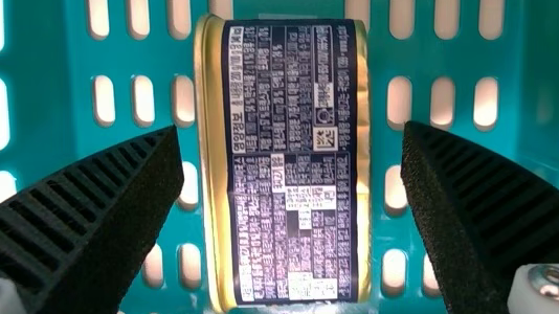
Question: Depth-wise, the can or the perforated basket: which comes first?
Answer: can

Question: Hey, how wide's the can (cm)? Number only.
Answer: 5.0

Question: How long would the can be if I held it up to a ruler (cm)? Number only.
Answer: 8.9

